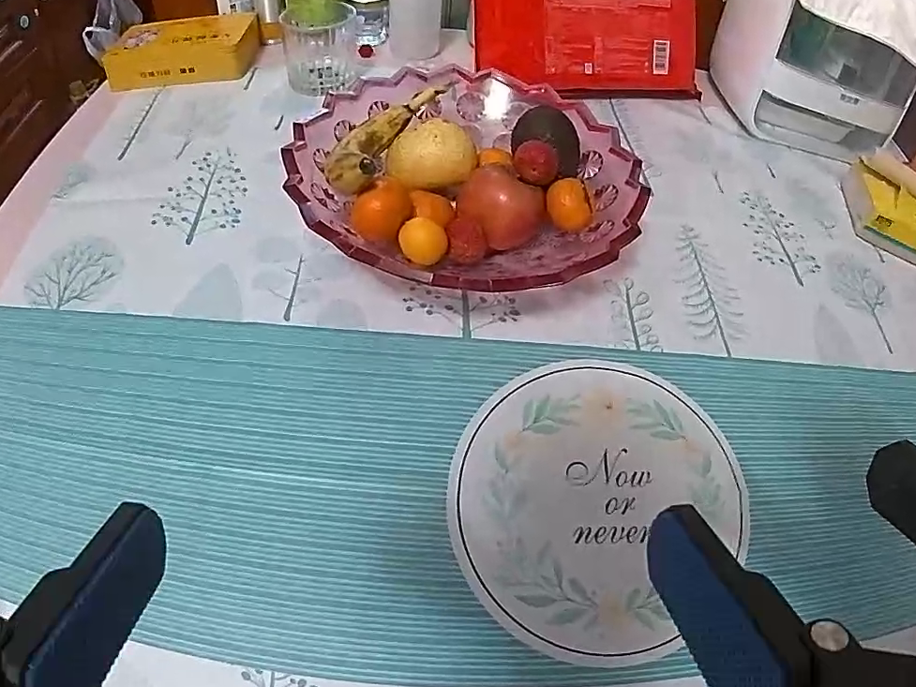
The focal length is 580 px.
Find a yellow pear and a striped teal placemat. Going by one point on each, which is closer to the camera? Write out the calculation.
Yellow pear: pixel (430, 150), depth: about 42.1 cm
Striped teal placemat: pixel (215, 442), depth: about 35.0 cm
Comparison: 35.0 < 42.1
Closer to the camera: striped teal placemat
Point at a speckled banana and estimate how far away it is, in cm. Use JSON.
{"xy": [369, 142], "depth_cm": 43.0}
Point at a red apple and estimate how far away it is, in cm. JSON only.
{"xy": [502, 203], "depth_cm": 40.5}
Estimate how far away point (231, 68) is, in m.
0.593
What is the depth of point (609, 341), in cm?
39.9
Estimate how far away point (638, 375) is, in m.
0.384
